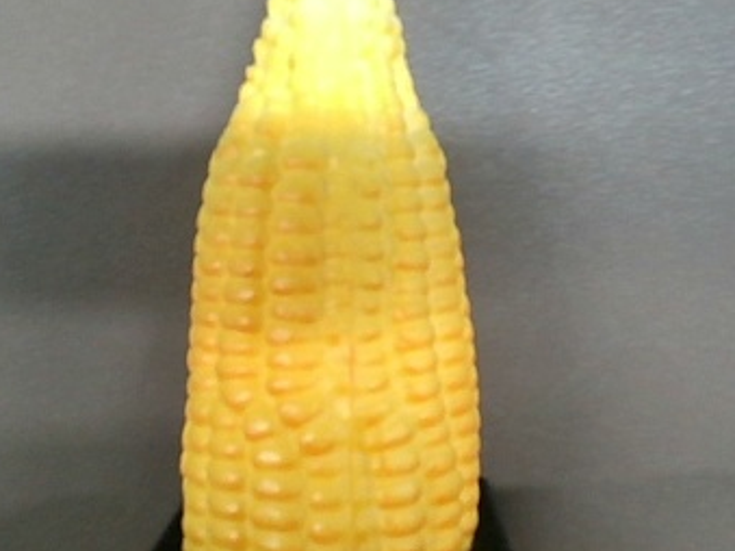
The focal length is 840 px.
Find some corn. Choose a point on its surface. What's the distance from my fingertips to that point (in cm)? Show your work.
Where the fingertips would meet: at (342, 517), depth ≈ 16.4 cm
Corn: at (332, 402), depth ≈ 11.7 cm
Ahead = object depth − fingertip depth = 11.7 − 16.4 = -4.7 cm
Right of the fingertips ≈ 0.2 cm
Down from the fingertips ≈ -3.3 cm
Straight-line distance = √(ahead² + right² + down²) = √((-4.7)² + 0.2² + (-3.3)²) = 5.7 cm
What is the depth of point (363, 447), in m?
0.118
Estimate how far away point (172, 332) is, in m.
0.148
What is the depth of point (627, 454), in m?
0.149
